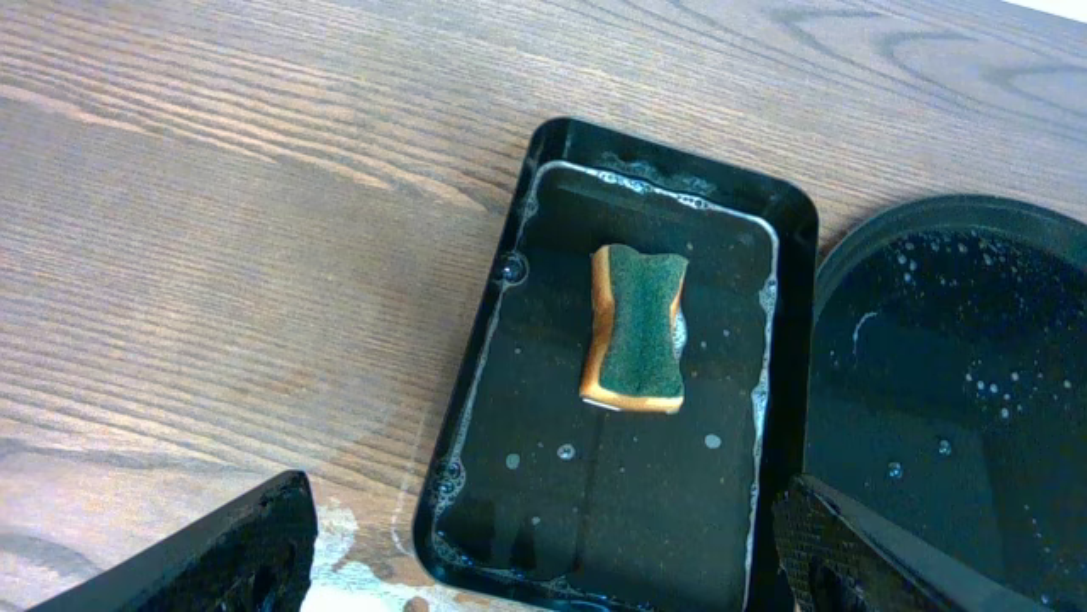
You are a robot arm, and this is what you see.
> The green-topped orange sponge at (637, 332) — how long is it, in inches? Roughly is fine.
approximately 4 in
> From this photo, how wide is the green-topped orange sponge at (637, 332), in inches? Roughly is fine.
approximately 2 in
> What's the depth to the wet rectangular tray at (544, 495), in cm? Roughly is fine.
approximately 29 cm
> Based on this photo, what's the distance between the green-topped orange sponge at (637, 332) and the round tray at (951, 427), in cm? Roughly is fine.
approximately 22 cm
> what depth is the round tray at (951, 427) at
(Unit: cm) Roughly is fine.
approximately 34 cm
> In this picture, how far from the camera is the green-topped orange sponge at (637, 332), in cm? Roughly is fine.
approximately 31 cm
